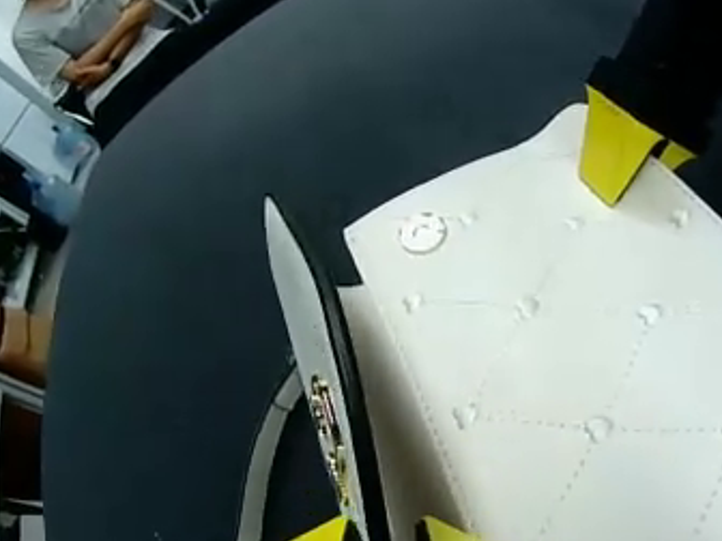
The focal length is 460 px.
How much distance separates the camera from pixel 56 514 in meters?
0.274

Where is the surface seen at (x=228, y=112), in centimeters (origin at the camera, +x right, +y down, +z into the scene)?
(-13.1, -16.2, 42.6)

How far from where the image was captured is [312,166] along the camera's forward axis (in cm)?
30.1

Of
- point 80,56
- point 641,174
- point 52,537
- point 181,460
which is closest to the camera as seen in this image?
point 641,174

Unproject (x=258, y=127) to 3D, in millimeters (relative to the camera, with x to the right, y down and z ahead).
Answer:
(-87, -125, 372)

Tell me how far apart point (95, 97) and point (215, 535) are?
5.208ft

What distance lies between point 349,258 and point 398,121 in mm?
103

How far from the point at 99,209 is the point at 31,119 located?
15.037ft

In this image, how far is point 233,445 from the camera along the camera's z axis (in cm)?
21.7

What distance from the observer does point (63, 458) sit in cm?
30.0

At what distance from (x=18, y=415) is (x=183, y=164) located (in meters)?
0.784

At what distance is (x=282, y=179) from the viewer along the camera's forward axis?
1.020 ft

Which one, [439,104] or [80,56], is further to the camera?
[80,56]

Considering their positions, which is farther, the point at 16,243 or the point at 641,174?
the point at 16,243

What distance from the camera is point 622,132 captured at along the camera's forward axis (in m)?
0.134

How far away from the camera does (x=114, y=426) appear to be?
278mm

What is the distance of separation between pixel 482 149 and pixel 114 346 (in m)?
0.301

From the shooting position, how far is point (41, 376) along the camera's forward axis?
0.811 meters

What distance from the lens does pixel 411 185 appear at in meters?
0.247

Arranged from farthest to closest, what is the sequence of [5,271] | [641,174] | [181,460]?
[5,271], [181,460], [641,174]

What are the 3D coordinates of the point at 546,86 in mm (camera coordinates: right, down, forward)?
(106, -114, 240)

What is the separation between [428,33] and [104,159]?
52.1 cm
